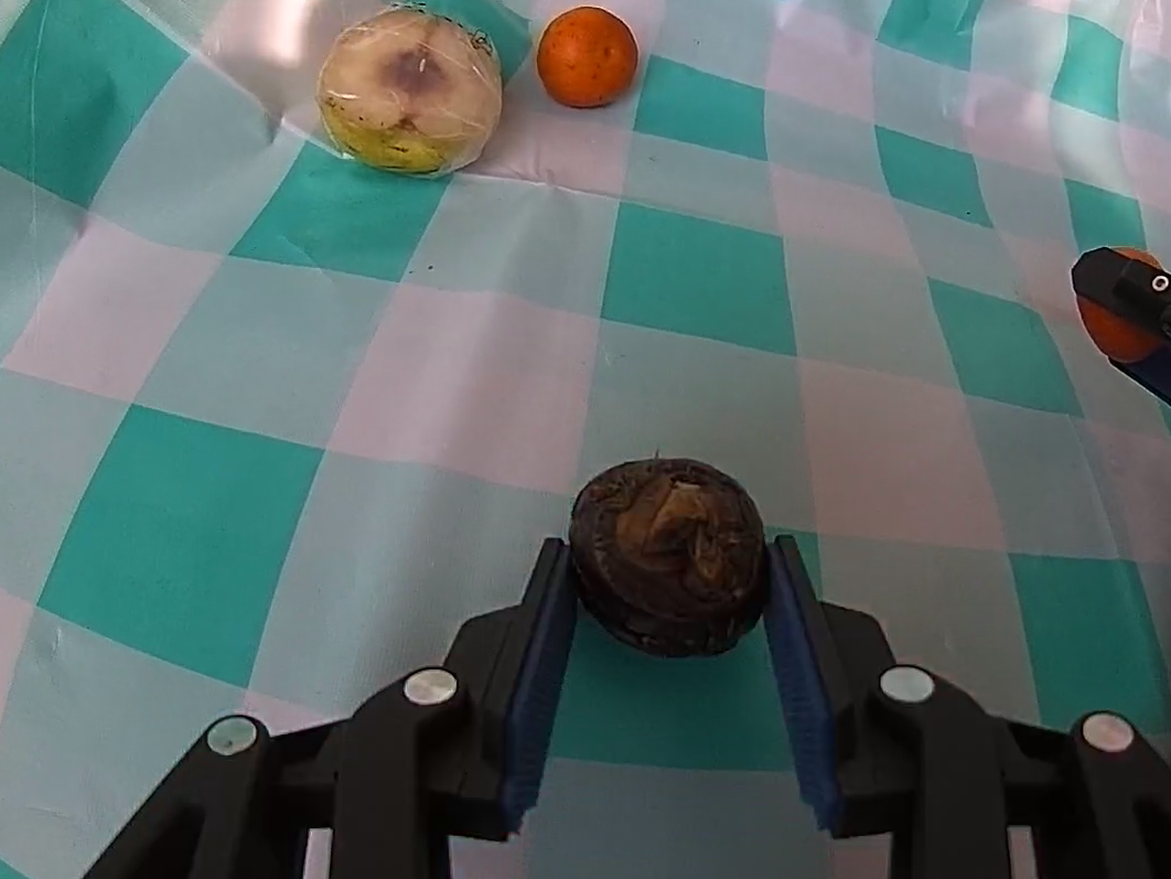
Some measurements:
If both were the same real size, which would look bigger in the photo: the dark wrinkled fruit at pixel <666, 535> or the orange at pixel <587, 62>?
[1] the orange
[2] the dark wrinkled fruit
2
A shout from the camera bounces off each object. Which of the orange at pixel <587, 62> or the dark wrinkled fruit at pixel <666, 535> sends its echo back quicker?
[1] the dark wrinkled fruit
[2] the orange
1
